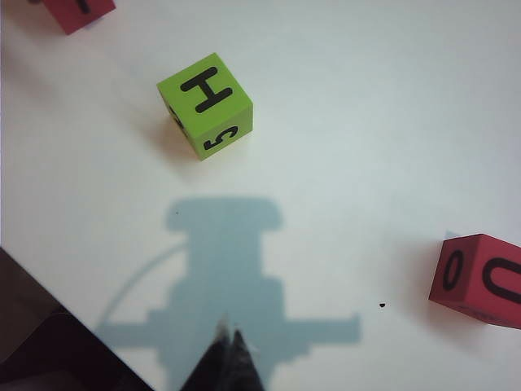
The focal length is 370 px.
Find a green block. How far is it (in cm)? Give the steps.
Pixel: (205, 99)
Edge pixels: (186, 68), (232, 142)
Apparent size = sqrt((232 - 186)**2 + (142 - 68)**2) = 87 px
Physical size ~ 6.6 cm
Depth = focal length * physical size / apparent size = 370 * 6.6 / 87 = 28.1 cm
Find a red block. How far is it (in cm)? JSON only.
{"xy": [476, 281], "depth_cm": 24.7}
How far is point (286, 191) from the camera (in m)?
0.306
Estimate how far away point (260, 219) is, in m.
0.300
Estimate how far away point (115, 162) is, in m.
0.305
